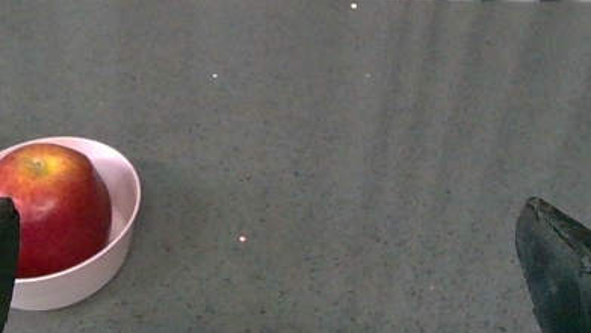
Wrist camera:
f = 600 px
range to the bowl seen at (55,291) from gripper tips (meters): 0.287
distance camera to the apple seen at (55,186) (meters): 0.348
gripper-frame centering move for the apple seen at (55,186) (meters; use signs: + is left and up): [0.103, -0.159]
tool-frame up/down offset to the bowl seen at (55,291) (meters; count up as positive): -0.211
